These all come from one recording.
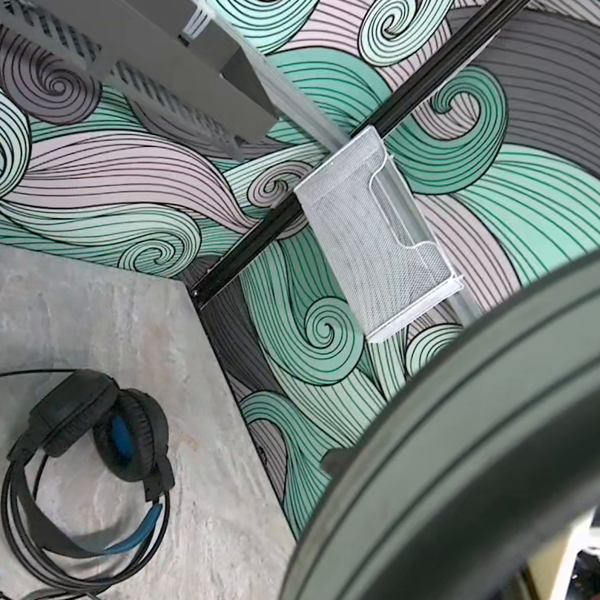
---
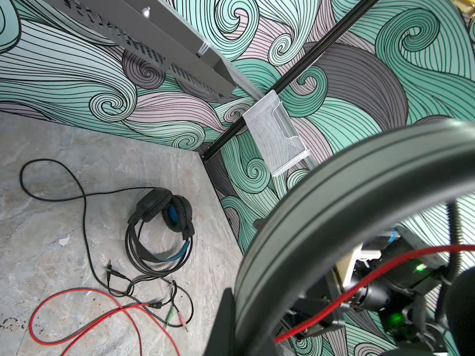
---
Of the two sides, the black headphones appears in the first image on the left.
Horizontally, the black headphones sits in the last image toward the left.
